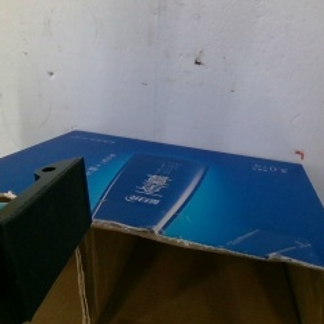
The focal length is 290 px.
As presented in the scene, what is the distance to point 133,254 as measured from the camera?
0.29 metres

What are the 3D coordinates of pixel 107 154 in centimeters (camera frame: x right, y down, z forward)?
(-4.7, -0.6, 26.5)

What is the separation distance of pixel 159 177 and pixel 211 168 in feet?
0.17

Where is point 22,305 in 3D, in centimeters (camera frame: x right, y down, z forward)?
(-3.1, 3.3, 7.0)

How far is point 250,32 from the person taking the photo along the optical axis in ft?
0.85

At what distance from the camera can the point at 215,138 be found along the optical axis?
0.30 metres

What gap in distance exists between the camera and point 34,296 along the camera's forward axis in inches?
2.92

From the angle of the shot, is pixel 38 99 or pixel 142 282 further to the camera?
pixel 38 99

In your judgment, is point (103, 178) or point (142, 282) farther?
point (142, 282)

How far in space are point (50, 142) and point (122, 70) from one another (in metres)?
0.10

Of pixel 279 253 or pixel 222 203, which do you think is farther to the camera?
pixel 222 203

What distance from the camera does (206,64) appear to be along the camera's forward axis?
277 mm

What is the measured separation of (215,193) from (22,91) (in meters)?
0.25

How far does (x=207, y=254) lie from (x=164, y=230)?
14.7 cm

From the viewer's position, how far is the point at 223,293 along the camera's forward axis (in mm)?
241

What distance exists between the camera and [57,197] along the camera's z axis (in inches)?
3.32

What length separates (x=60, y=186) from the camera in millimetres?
86
